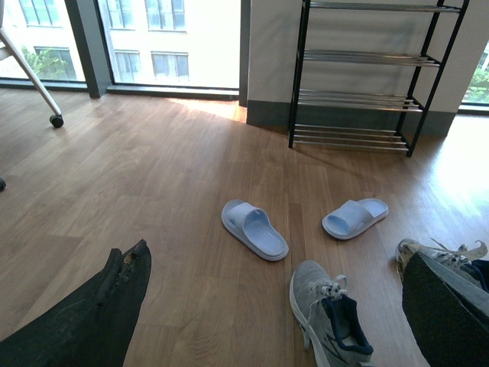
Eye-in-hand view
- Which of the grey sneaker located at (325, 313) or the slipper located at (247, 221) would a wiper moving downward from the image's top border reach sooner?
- The slipper.
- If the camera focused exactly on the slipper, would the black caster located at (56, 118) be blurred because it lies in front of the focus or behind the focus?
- Behind the focus.
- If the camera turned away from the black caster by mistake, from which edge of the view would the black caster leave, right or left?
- Left.
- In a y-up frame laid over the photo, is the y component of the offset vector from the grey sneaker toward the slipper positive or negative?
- Positive.
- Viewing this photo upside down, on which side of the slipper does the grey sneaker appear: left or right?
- Left.
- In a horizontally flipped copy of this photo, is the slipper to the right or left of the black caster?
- Left.
